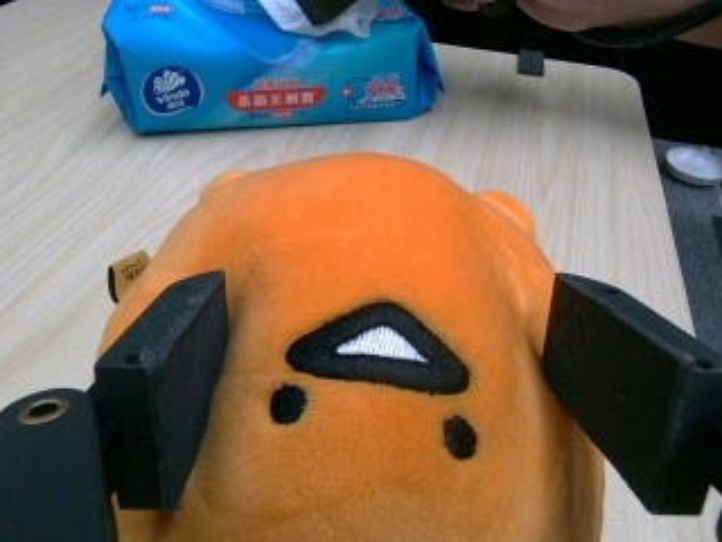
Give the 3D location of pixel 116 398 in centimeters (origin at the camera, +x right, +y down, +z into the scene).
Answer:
(-3.2, 1.7, 6.2)

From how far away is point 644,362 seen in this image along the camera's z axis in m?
0.07

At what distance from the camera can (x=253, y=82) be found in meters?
0.29

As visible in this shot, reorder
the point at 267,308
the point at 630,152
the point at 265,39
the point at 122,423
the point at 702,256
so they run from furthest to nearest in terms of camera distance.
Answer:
the point at 702,256, the point at 630,152, the point at 265,39, the point at 267,308, the point at 122,423

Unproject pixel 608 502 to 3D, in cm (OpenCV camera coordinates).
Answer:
(8.1, 7.6, 16.3)

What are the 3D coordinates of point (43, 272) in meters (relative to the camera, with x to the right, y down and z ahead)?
(-0.149, 0.001, 0.224)

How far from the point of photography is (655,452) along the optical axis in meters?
0.07

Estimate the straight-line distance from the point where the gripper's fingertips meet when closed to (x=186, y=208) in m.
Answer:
0.18

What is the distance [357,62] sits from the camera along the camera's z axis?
0.30 metres

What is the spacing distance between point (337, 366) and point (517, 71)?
1.280 feet

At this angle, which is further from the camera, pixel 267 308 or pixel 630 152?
pixel 630 152

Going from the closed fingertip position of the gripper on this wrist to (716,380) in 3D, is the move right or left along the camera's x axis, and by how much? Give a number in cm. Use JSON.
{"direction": "right", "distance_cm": 4.1}

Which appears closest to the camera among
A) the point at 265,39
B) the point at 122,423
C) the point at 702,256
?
the point at 122,423

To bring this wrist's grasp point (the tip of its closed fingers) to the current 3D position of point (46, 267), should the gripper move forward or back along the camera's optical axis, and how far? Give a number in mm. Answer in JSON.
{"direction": "forward", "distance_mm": 112}

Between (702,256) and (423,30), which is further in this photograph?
(702,256)

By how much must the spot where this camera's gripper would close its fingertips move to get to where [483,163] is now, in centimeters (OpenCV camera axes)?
(6.9, -7.3, 18.8)

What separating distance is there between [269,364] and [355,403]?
0.053 feet

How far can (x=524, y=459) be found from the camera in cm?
8.4

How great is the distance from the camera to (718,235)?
1.29 m

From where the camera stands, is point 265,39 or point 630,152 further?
point 630,152

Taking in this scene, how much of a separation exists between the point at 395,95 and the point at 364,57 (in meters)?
0.03

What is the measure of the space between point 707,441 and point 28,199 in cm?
30.7

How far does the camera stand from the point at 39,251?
23.3cm

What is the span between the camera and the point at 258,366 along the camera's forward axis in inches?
3.25

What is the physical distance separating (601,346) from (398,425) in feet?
0.12

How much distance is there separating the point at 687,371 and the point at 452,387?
0.03m

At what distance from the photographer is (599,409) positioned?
0.267 feet
